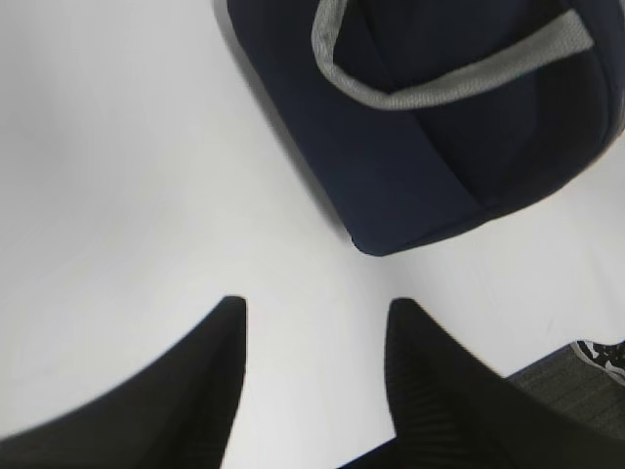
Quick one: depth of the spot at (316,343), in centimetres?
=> 39.1 cm
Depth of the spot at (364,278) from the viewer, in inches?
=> 16.0 in
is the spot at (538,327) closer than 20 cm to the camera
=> nope
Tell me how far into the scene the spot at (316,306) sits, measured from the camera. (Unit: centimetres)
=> 39.4 cm
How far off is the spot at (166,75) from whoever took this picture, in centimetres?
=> 38.4 cm
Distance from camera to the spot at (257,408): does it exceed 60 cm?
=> nope
